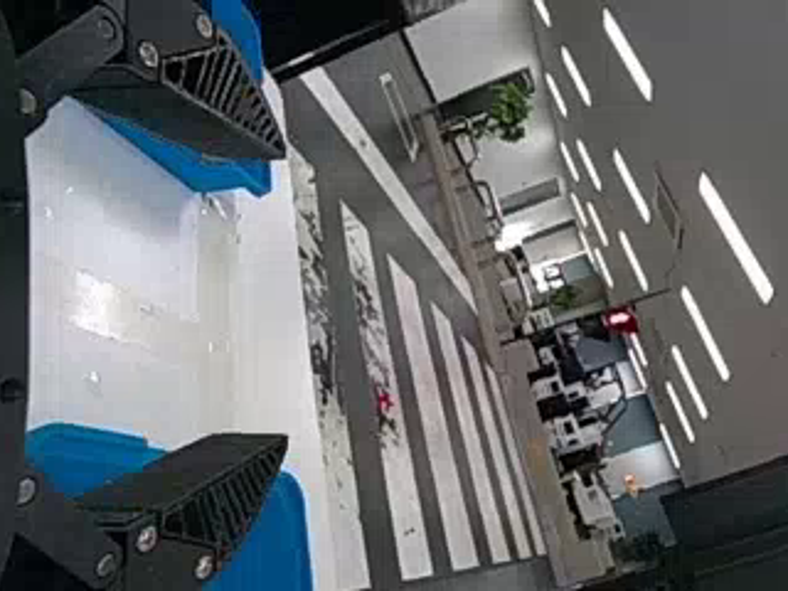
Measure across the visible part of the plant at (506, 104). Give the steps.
Physical size ≈ 86.1 cm
Edges: (499, 136), (512, 84)
Size in pixels = √((512 - 499)² + (136 - 84)²) = 54 px
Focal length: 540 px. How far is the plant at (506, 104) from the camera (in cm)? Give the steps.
Distance from the camera = focal length × physical size / size in pixels = 540 × 86.1 / 54 = 861.0 cm
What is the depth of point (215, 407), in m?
0.500
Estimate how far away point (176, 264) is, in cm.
52.0
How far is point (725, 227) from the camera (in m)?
4.582
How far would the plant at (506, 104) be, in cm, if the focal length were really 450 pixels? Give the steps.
Distance from the camera = focal length × physical size / size in pixels = 450 × 86.1 / 54 = 717.5 cm
